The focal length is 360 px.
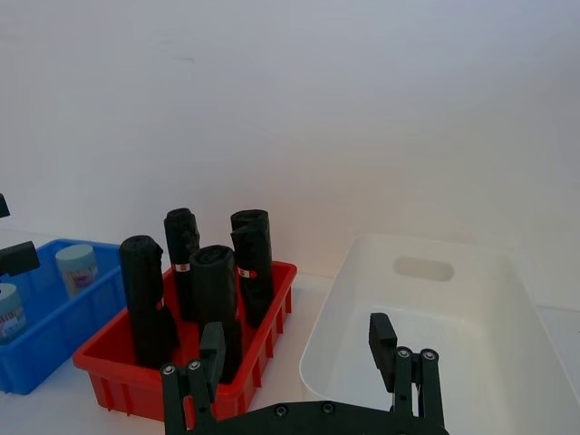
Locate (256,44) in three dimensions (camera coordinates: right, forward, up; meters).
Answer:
(-0.045, 0.503, 0.246)

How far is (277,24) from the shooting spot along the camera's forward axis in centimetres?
48.5

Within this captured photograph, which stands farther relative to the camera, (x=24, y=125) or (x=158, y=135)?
(x=24, y=125)

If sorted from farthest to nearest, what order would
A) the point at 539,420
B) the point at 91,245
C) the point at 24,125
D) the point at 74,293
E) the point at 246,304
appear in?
1. the point at 24,125
2. the point at 91,245
3. the point at 74,293
4. the point at 246,304
5. the point at 539,420

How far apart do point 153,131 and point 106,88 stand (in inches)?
4.17

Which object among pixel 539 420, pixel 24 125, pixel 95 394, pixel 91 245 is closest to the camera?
pixel 539 420

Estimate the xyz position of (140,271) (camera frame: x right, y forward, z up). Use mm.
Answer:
(-152, 362, -55)

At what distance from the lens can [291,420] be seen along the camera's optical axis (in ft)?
0.362

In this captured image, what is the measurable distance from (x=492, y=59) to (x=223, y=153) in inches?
15.59

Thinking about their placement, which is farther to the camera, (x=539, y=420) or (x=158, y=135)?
(x=158, y=135)

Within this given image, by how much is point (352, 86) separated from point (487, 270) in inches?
11.81

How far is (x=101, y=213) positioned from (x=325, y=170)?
461mm

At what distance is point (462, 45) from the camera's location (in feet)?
1.427

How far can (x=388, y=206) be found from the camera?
53.9 cm

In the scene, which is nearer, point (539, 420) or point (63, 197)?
point (539, 420)

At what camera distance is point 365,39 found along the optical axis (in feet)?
1.516

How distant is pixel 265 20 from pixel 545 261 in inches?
20.51

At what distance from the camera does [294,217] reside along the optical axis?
0.591 meters

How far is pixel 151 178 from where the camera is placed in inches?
25.16

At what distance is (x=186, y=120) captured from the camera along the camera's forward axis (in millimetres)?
578

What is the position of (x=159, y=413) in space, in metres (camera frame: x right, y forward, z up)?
(-0.130, 0.354, -0.196)

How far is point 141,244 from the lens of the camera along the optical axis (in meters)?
0.366

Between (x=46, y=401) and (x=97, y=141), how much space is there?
0.431m
